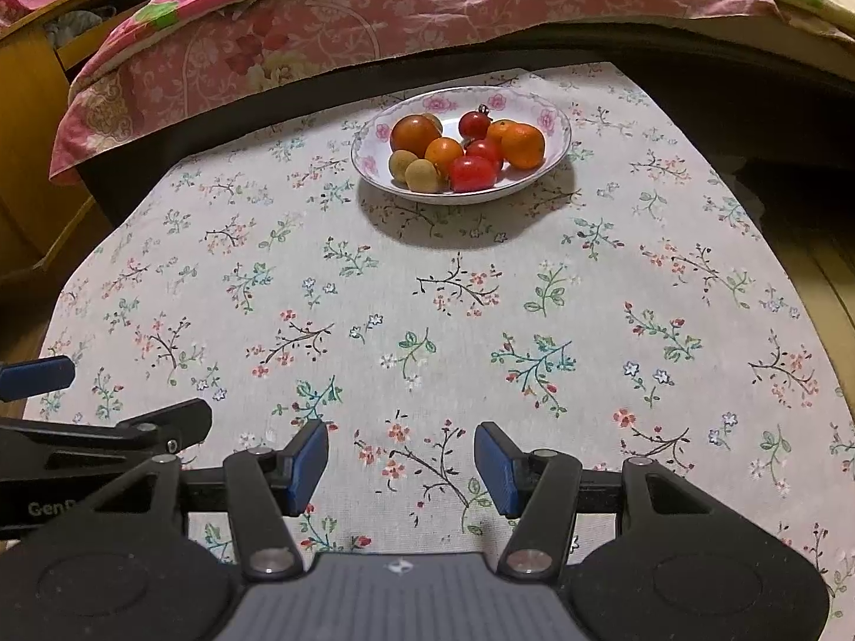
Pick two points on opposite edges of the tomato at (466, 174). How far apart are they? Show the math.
Actual size ≈ 3.4 cm
Edges: (448, 174), (496, 174)
Size in the image = 496 - 448 = 48 px
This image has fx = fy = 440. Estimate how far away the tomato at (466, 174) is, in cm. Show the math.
Depth = focal length * actual size / size in the image = 440 * 3.4 / 48 = 31.2 cm
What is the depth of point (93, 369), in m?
0.294
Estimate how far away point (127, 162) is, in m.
0.486
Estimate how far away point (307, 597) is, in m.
0.049
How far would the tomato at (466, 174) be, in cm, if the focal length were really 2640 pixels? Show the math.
Depth = focal length * actual size / size in the image = 2640 * 3.4 / 48 = 187.0 cm
